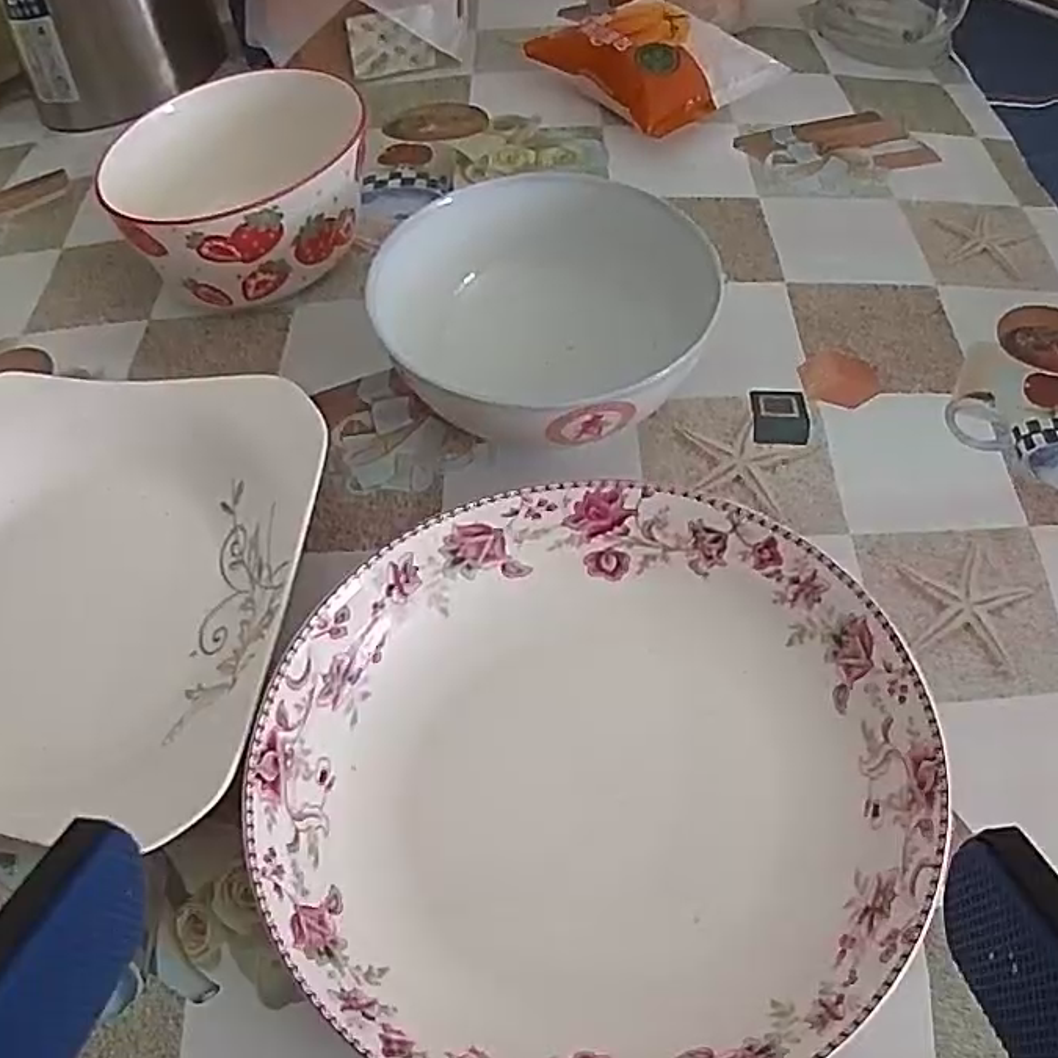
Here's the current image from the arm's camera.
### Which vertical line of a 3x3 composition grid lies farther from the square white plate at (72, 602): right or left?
Right.

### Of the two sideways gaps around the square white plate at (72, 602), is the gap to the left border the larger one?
No.

